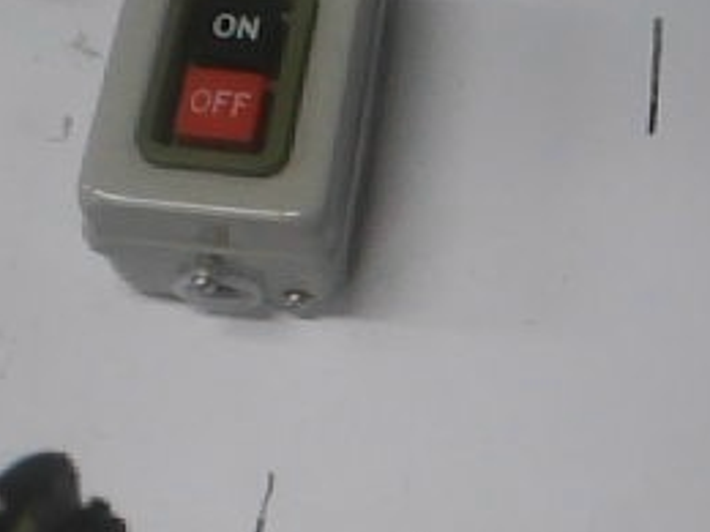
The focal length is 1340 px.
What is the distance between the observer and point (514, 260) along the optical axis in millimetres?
339

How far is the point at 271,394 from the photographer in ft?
1.078

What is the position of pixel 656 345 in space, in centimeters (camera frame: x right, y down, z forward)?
(7.4, 2.0, 32.8)

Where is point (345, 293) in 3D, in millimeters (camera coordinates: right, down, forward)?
(-2, 7, 337)

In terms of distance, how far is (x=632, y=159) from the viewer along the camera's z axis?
349 millimetres

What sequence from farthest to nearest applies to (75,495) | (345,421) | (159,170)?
(345,421) → (159,170) → (75,495)

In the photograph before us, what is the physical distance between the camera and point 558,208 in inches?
13.55

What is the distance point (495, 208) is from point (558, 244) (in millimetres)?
19

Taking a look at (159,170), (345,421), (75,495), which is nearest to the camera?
(75,495)

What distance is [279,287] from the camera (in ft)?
1.051

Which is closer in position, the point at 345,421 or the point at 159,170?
the point at 159,170

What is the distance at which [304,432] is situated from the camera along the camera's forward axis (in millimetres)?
324

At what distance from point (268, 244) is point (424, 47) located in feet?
0.305

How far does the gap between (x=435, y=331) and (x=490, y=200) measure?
3.9 centimetres

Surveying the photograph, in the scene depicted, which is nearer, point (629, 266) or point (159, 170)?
point (159, 170)

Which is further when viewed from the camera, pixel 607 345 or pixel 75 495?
pixel 607 345

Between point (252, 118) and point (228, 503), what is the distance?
8.9cm

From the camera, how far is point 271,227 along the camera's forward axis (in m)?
0.294

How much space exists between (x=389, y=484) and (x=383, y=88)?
0.107m

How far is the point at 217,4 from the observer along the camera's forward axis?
12.21 inches

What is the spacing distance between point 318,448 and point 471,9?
130 mm

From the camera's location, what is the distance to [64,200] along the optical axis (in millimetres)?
352

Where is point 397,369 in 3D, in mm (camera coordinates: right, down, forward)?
(10, 25, 329)
